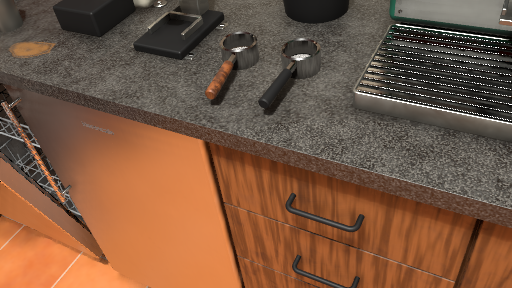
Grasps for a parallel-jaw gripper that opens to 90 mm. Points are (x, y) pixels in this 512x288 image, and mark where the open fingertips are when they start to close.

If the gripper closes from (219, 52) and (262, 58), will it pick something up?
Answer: Yes

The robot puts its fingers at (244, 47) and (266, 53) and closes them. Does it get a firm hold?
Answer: No

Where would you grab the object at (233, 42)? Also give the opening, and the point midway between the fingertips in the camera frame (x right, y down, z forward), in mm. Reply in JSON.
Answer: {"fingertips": [[214, 59], [256, 65]], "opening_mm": 84, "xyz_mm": [-38, -150, 851]}

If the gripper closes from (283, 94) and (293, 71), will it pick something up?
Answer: No

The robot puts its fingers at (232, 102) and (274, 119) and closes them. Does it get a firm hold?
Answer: No

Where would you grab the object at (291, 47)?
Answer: [[275, 73], [305, 83]]

